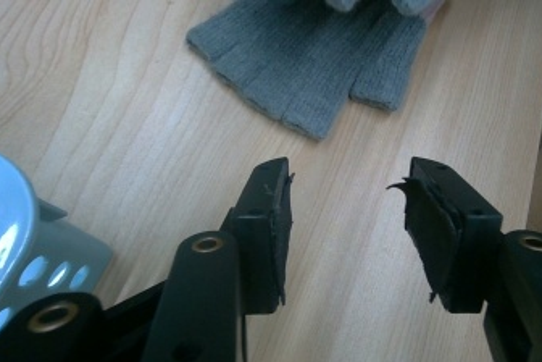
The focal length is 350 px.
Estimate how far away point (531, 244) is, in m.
0.075
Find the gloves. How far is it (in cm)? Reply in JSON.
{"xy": [307, 55], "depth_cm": 19.2}
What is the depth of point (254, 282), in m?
0.083
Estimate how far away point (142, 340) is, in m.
0.065
